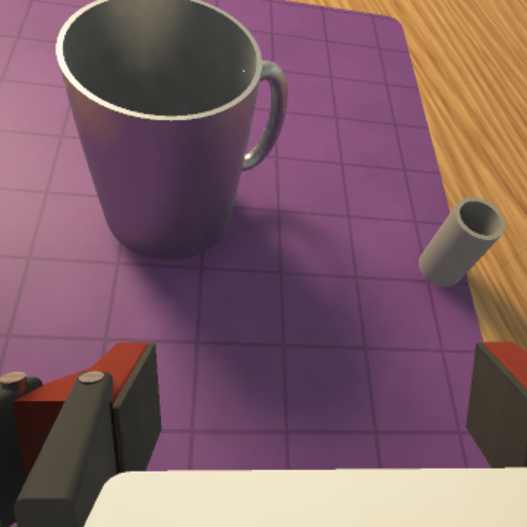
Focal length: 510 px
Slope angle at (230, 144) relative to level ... 88°
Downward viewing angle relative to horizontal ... 57°
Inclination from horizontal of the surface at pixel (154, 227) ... 86°
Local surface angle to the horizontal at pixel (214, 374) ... 0°
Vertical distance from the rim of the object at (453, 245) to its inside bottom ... 5.3 cm
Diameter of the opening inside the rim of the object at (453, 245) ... 2.6 cm
